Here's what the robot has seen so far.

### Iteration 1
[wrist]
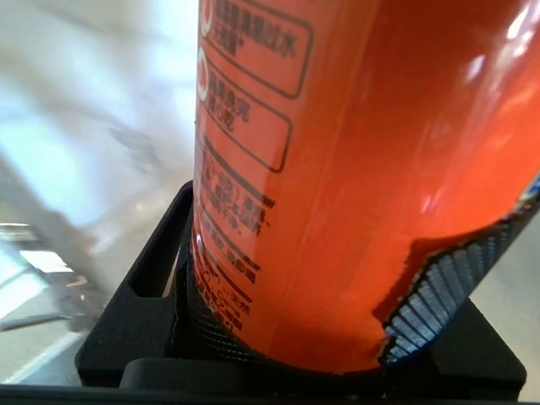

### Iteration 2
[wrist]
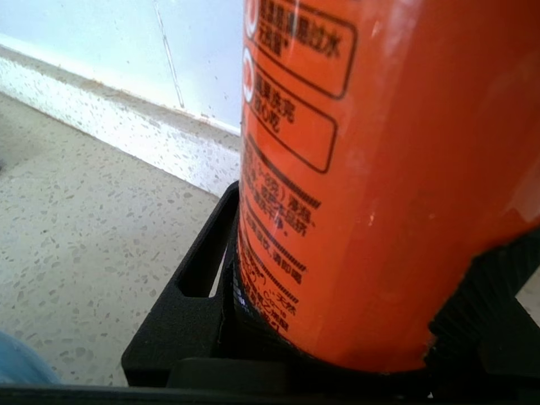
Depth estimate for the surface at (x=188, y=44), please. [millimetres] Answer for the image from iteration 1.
roughly 446 mm
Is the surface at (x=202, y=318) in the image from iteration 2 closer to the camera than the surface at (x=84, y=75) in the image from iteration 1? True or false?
true

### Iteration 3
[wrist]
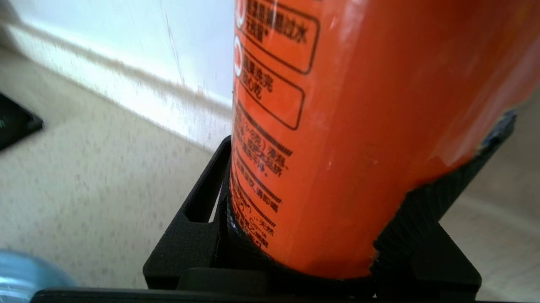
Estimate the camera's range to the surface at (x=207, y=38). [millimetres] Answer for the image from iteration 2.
roughly 177 mm
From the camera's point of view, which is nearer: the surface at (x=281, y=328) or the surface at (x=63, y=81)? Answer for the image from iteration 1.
the surface at (x=281, y=328)

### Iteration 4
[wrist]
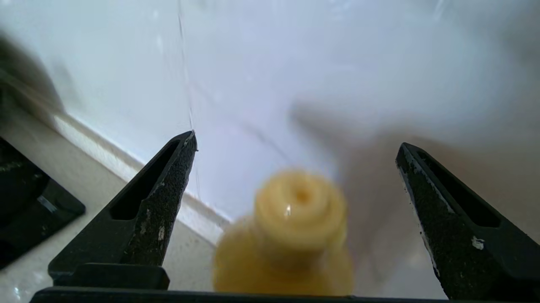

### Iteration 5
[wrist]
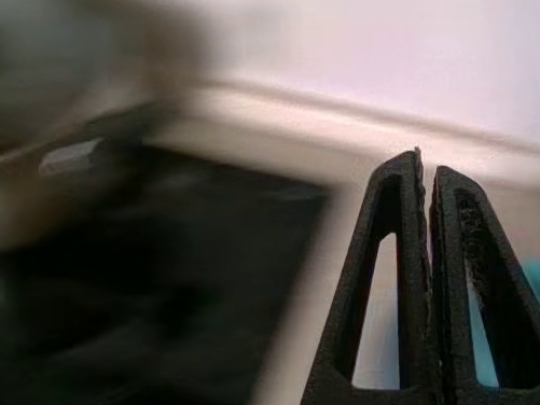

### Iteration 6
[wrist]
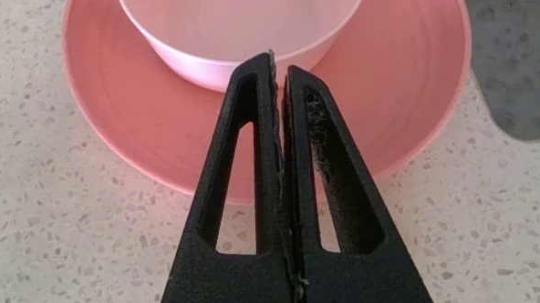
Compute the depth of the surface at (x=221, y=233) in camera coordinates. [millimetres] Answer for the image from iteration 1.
roughly 62 mm
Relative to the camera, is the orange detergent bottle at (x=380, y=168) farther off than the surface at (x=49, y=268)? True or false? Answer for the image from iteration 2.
false
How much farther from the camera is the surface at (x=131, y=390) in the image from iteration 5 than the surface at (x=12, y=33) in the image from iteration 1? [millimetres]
205 mm
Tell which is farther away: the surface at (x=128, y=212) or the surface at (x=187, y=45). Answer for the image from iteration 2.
the surface at (x=128, y=212)
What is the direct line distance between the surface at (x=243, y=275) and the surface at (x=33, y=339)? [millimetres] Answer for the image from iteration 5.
roughly 167 mm
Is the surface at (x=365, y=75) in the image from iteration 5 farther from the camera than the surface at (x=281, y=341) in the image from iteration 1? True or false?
true
